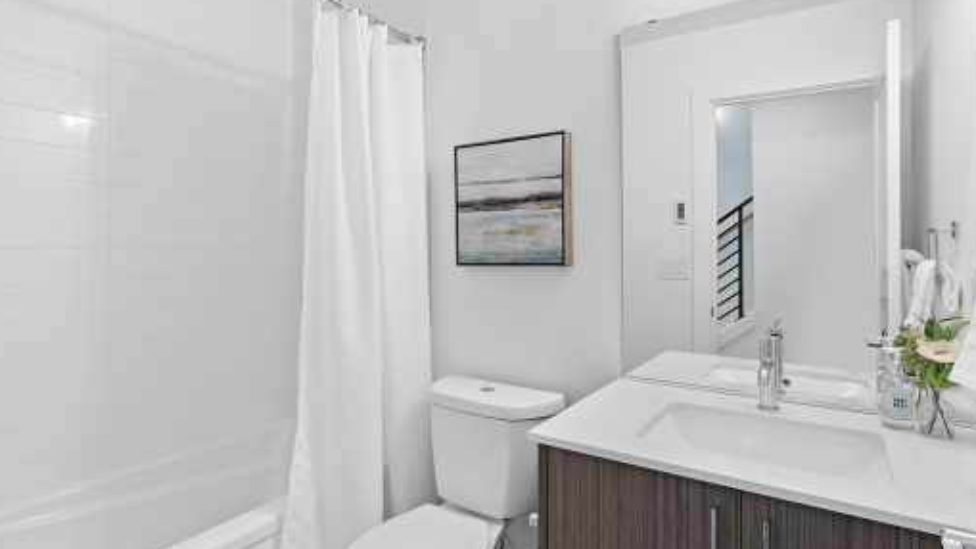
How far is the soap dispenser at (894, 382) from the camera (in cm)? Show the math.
Edge pixels: (896, 346), (896, 427)
Physical size: about 18.9 cm
Apparent size = 427 - 346 = 81 px
Focal length: about 560 px
Distance from the camera = focal length * physical size / apparent size = 560 * 18.9 / 81 = 130.7 cm
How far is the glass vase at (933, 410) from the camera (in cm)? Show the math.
Edge pixels: (936, 388), (936, 436)
Physical size: about 10.9 cm
Apparent size = 436 - 388 = 48 px
Distance from the camera = focal length * physical size / apparent size = 560 * 10.9 / 48 = 127.2 cm
